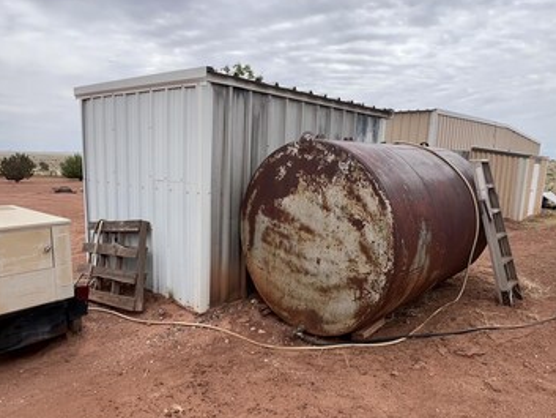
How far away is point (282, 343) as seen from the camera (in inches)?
185

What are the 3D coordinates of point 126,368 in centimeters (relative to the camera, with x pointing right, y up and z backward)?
(-143, -150, -417)

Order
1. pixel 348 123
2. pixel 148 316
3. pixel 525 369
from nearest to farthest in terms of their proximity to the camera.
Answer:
pixel 525 369, pixel 148 316, pixel 348 123

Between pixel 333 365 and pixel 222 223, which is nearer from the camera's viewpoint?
pixel 333 365

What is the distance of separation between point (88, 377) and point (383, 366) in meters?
2.71

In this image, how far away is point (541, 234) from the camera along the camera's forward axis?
40.5 feet

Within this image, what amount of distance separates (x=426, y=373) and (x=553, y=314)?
2573 millimetres

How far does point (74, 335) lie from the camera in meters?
4.88

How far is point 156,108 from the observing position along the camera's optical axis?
18.9 feet

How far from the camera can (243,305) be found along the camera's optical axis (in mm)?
5600

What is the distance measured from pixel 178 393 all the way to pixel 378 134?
5.50 m

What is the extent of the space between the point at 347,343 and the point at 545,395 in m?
1.77

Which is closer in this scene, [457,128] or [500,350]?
[500,350]

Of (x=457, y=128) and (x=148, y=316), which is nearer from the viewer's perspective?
(x=148, y=316)

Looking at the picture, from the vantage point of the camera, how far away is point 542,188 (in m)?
17.7

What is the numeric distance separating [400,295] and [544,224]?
477 inches

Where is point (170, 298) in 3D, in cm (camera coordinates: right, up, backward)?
(-141, -118, -586)

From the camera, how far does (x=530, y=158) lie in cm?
1554

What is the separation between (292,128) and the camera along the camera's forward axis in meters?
6.14

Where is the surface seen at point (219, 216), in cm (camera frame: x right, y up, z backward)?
(-71, -10, -544)

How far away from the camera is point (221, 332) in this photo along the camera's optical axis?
4.93 m

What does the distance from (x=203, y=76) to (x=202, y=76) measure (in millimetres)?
23

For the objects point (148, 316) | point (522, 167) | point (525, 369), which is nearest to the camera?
point (525, 369)
